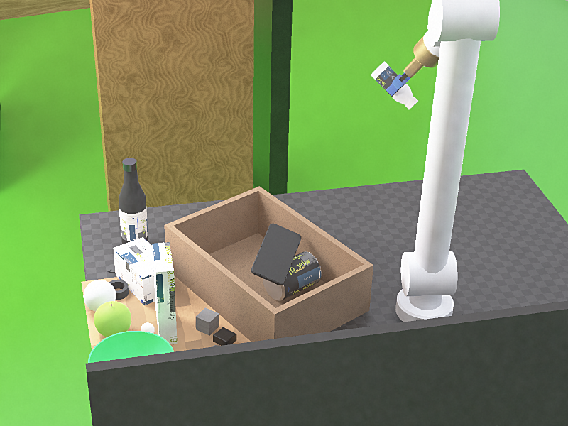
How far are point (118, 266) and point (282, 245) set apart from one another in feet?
1.171

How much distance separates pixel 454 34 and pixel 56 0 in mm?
4059

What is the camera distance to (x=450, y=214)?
1961 millimetres

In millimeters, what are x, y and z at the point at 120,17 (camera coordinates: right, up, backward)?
(-501, 599, -3094)

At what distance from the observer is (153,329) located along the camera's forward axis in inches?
80.36

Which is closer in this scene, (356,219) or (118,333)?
(118,333)

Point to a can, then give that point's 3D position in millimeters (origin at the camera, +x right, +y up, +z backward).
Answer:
(296,277), at (26, -135, -2130)

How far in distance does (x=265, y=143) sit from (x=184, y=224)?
1.519m

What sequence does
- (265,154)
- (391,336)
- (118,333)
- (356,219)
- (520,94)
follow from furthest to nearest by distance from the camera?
1. (520,94)
2. (265,154)
3. (356,219)
4. (118,333)
5. (391,336)

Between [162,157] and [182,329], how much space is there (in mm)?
1404

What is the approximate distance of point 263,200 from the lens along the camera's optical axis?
90.42 inches

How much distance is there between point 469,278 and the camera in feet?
7.354

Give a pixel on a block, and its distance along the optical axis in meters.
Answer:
(224,336), 2.028 meters

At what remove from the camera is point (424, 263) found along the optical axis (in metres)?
2.028

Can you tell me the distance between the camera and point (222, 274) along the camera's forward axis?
204.5cm

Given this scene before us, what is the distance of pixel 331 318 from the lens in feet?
6.772

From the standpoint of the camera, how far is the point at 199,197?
3.518 m

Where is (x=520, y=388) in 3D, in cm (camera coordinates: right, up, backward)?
(40.8, -30.3, -174.0)

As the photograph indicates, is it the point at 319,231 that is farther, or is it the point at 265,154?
the point at 265,154
